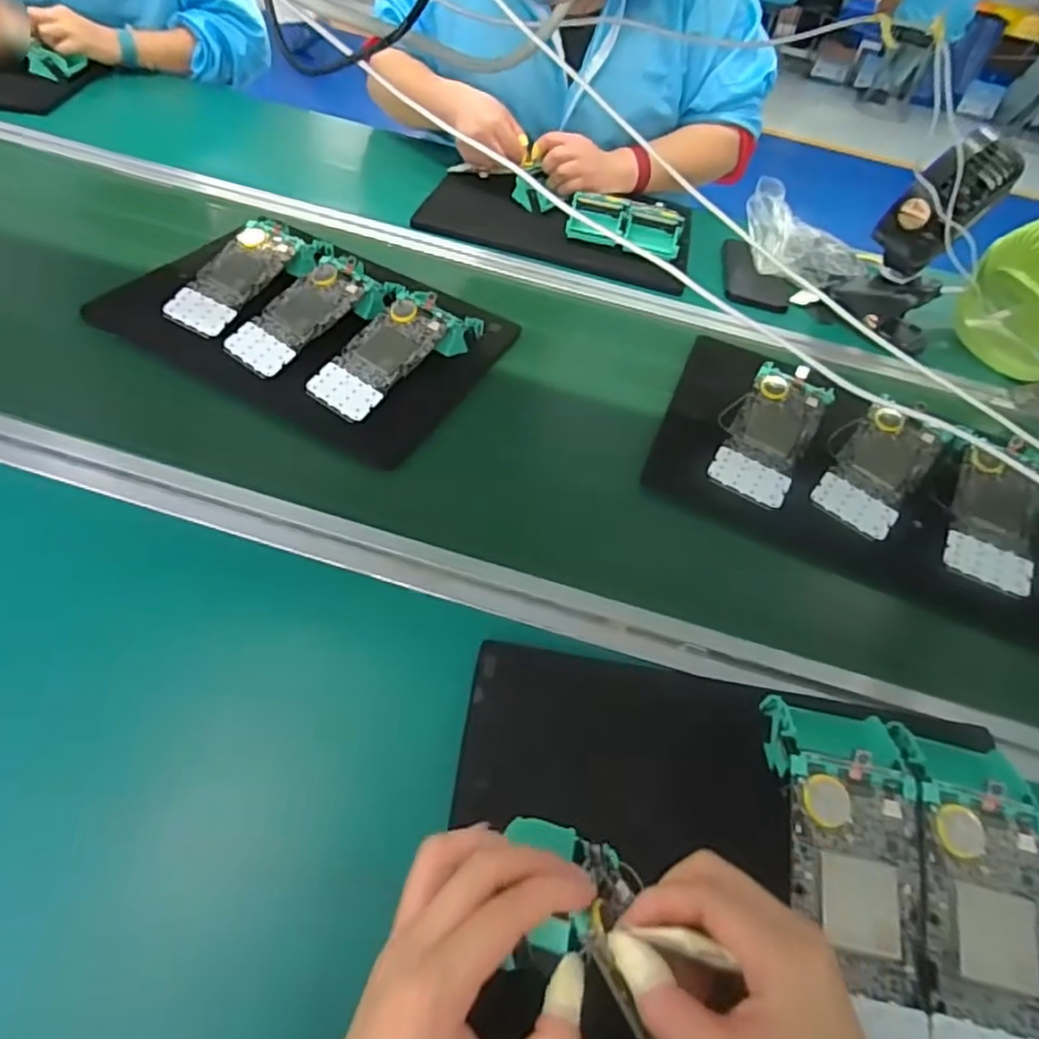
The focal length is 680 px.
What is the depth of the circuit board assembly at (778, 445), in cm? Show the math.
Edge pixels: (803, 366), (739, 498)
True size ≈ 13.2 cm
Size in pixels = √((803 − 739)² + (498 − 366)²) = 147 px
Distance from the camera = focal length × true size / size in pixels = 680 × 13.2 / 147 = 61.1 cm
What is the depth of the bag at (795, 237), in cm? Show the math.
Edge pixels: (758, 181), (859, 275)
True size ≈ 17.6 cm
Size in pixels = √((859 − 758)² + (275 − 181)²) = 138 px
Distance from the camera = focal length × true size / size in pixels = 680 × 17.6 / 138 = 86.7 cm
